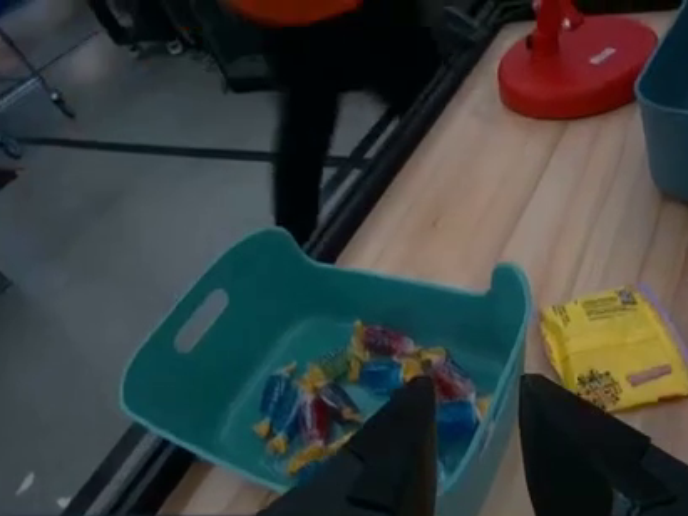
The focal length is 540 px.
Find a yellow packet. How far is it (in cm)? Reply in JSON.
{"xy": [620, 357], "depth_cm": 30.0}
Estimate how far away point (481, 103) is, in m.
0.533
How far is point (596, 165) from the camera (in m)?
0.427
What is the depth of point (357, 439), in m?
0.076
